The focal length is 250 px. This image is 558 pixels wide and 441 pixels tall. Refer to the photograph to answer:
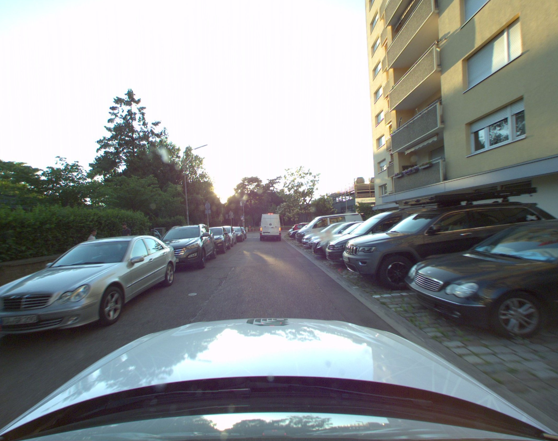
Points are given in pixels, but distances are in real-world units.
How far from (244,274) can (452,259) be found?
205 inches

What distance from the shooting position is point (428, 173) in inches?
535

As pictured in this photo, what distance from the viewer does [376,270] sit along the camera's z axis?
19.8ft

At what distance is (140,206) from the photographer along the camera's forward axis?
836 inches

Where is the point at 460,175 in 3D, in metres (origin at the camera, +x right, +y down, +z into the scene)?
(8.09, -1.98, 11.93)

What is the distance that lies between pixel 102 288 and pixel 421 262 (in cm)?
554

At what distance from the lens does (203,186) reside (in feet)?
167

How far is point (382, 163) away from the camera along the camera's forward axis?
30.3 m

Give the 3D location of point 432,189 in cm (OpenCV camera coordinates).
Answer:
(739, -148, 1280)

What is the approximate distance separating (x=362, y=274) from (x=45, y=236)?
10634mm

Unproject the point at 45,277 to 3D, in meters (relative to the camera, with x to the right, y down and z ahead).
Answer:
(-3.72, 0.89, 3.78)

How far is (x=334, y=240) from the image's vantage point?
891 centimetres

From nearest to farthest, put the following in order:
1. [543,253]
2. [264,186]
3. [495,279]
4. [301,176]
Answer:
[495,279] → [543,253] → [301,176] → [264,186]

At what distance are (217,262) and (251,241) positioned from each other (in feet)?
43.6

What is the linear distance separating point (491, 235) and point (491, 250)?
0.73m

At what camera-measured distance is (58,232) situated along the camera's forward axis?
29.4ft

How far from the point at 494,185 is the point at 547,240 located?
7.11m

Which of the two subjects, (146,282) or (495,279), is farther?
(146,282)

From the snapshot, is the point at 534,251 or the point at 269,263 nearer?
the point at 534,251

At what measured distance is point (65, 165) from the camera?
12698 mm

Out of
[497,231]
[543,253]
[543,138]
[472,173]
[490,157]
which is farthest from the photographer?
[472,173]

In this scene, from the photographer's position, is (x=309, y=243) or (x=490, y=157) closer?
(x=490, y=157)

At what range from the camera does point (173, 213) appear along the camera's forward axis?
28.3 m
